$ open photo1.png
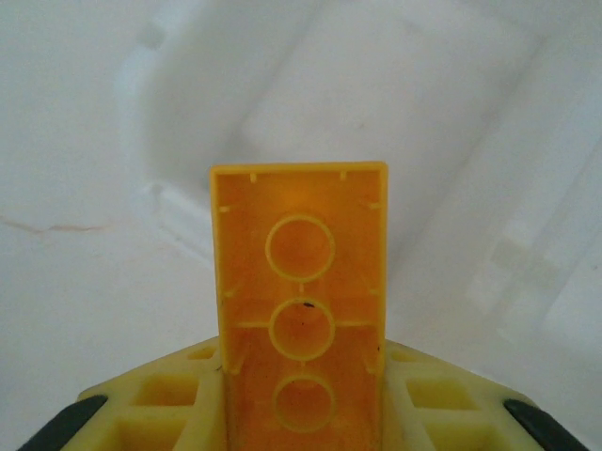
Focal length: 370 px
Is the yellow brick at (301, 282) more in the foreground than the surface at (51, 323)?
Yes
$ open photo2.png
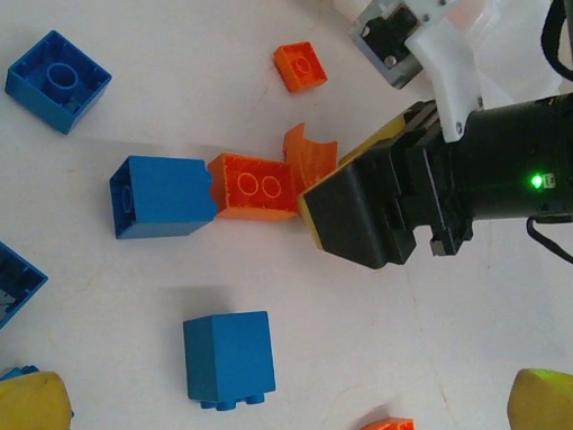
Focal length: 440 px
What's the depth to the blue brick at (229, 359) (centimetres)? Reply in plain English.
That's 20 cm.
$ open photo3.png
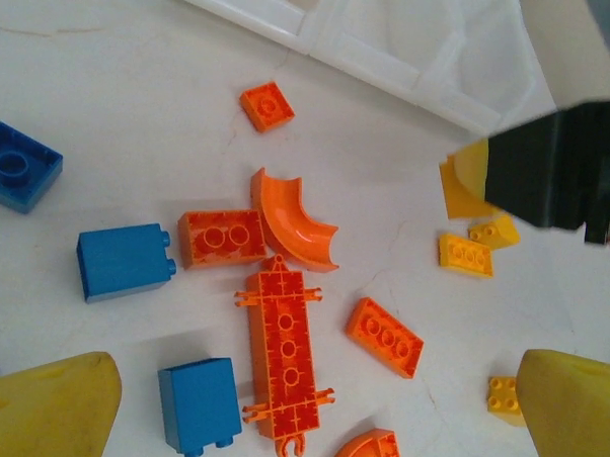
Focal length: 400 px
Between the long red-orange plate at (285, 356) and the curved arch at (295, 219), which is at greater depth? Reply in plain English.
The curved arch, by depth.
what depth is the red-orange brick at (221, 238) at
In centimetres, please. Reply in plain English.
24 cm or so.
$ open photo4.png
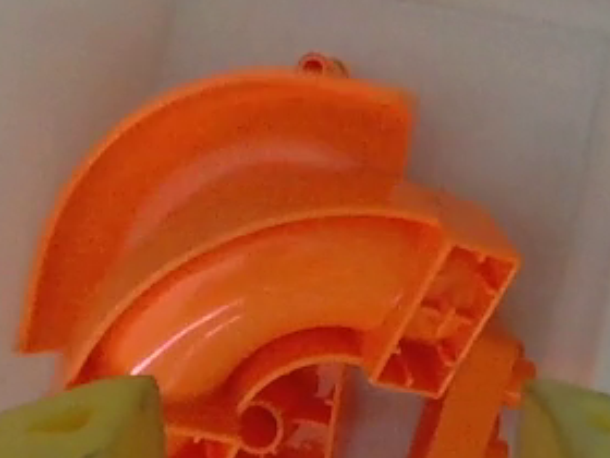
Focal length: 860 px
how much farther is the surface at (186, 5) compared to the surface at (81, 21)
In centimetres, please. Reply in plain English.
About 4 cm further away.
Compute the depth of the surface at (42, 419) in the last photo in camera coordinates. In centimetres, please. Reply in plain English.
Roughly 8 cm from the viewpoint.
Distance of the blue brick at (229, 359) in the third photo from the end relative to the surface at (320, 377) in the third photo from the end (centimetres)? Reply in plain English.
I'd say 9 cm.
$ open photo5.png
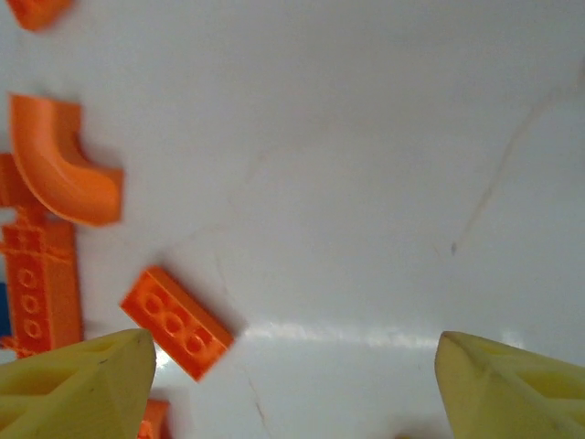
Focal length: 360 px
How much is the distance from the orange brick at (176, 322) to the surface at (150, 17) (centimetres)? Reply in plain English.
The distance is about 16 cm.
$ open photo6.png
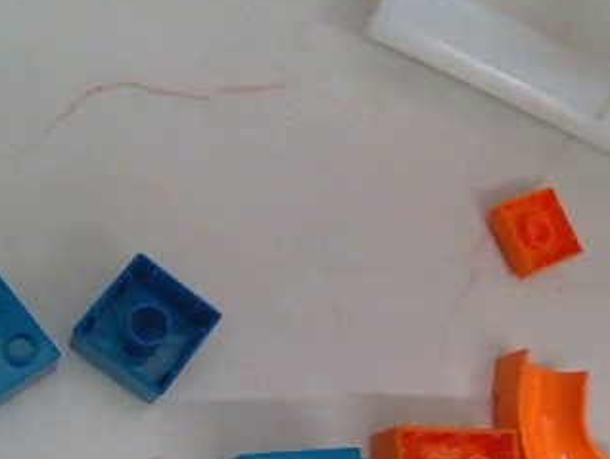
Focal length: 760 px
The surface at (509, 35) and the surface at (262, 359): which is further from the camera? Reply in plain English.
The surface at (509, 35) is farther.
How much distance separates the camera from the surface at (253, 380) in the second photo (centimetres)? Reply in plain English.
The camera is 20 cm from the surface at (253, 380) in the second photo.
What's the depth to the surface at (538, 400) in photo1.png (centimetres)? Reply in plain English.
Maybe 16 cm.
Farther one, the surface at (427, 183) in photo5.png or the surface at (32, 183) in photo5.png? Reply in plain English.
I'd go with the surface at (32, 183) in photo5.png.
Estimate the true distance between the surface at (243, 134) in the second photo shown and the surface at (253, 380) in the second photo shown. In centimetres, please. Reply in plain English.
I get 15 cm.
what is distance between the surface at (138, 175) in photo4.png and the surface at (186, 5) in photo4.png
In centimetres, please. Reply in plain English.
I'd say 5 cm.
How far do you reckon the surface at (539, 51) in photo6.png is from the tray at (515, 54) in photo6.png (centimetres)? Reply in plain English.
That's roughly 1 cm.
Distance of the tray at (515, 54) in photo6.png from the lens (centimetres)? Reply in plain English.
The tray at (515, 54) in photo6.png sits about 32 cm away.
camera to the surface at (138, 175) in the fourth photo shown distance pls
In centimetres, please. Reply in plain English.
Looks like 16 cm.
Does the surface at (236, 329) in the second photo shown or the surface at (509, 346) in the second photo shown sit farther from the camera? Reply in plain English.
It would be the surface at (509, 346) in the second photo shown.
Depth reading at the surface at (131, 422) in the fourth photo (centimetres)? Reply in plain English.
Looks like 8 cm.
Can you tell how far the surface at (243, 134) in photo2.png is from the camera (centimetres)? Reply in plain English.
Its depth is about 28 cm.
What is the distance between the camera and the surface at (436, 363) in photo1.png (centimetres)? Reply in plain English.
8 cm.
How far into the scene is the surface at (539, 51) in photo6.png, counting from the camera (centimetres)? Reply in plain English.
It's roughly 32 cm from the lens.
